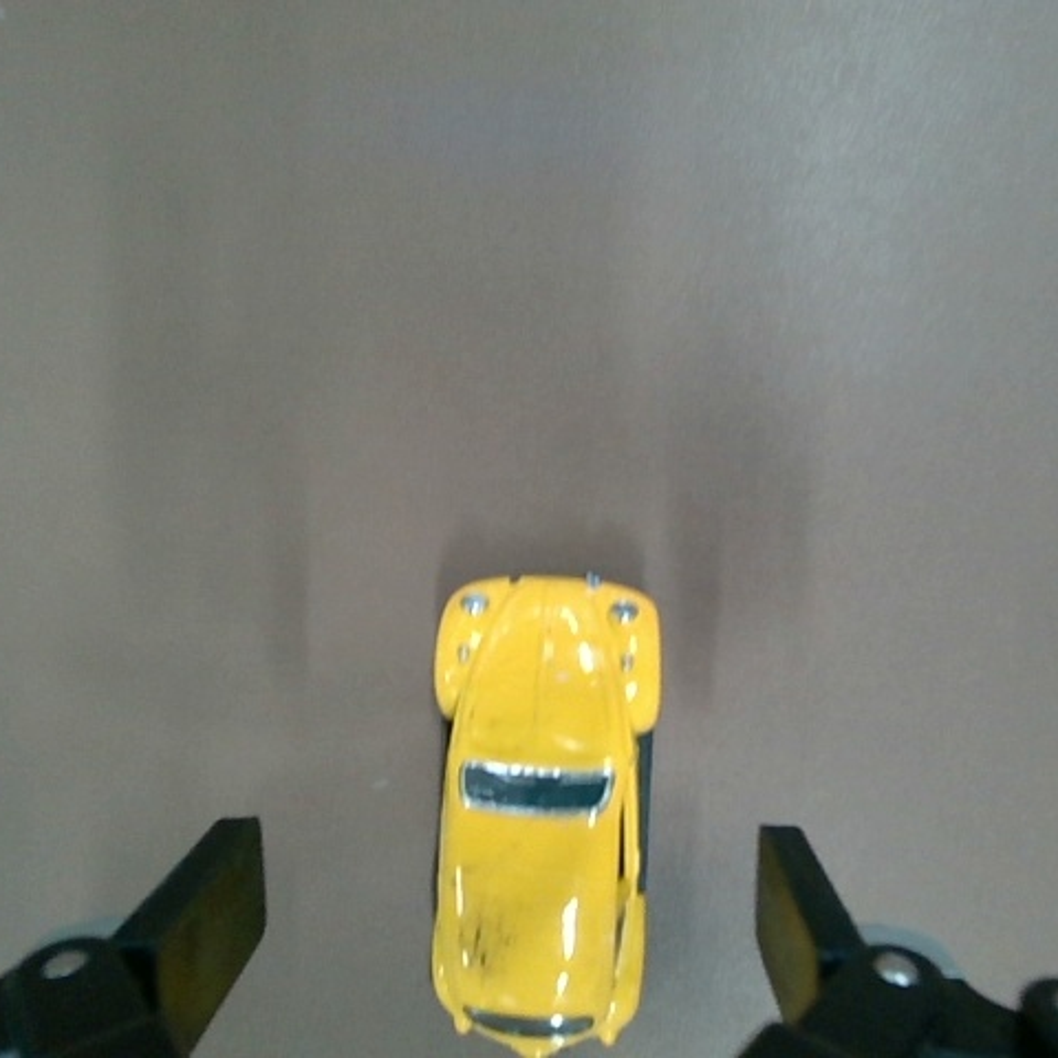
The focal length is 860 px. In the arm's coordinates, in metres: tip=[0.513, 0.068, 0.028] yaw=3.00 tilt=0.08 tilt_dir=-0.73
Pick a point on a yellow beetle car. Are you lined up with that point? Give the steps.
Yellow beetle car: at (547, 660)
Going straight down, the gripper lands at: (517, 842)
Gap right in the picture ≈ 0.005 m
Gap up in the picture ≈ 0.033 m
Picture right, in the arm's axes = (cos(yaw), sin(yaw)) = (cos(3.00), sin(3.00)) = (-0.990, 0.141)
Picture up, in the arm's axes = (-sin(yaw), cos(yaw)) = (-0.141, -0.990)
Move = gap right × picture right + gap up × picture up = 0.005 × (-0.990, 0.141) + 0.033 × (-0.141, -0.990) = (-0.010, -0.032) m
New position = tip + move = (0.513, 0.068) + (-0.010, -0.032) = (0.503, 0.036) m
Length of the move = √((-0.010)² + (-0.032)²) = 0.034 m
Lined up (within 0.02 m)? 0.034 ≥ 0.02, so no
